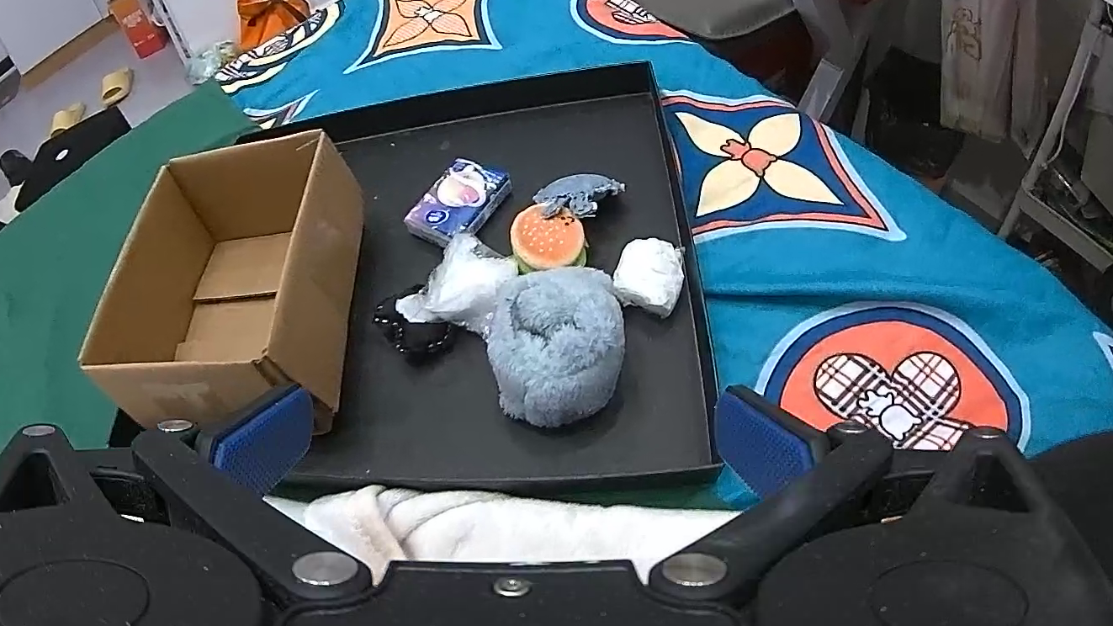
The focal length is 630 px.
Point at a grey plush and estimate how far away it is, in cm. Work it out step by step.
Position in the image: (557, 329)
Edges: (546, 271), (568, 423)
Span in the image = √((568 - 546)² + (423 - 271)²) = 154 px
True span ≈ 8.7 cm
Depth = focal length × true span / span in the image = 630 × 8.7 / 154 = 35.6 cm
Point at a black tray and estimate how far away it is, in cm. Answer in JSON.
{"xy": [431, 424], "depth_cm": 37.6}
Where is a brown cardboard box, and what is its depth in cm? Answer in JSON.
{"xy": [230, 287], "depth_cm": 47.0}
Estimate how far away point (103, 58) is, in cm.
211.1
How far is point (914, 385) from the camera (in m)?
0.324
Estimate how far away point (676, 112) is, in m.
0.507
